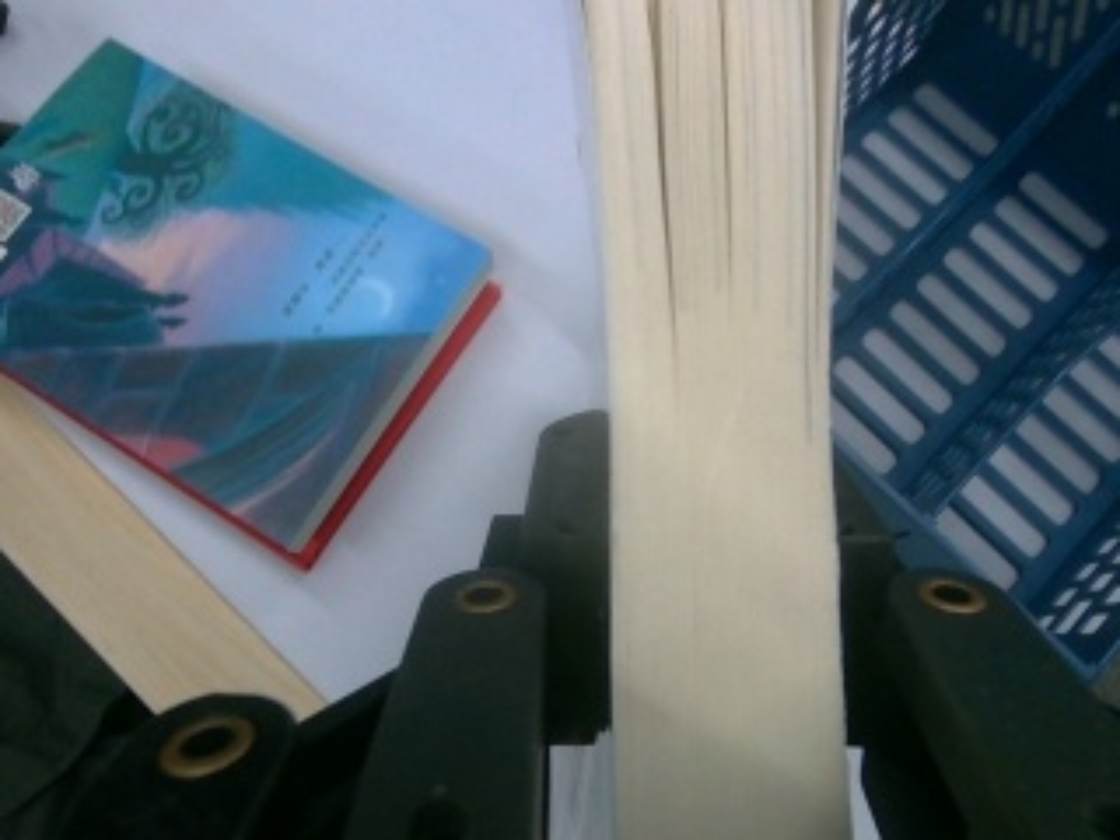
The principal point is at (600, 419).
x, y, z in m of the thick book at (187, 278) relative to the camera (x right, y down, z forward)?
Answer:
(-0.198, -0.068, 0.363)
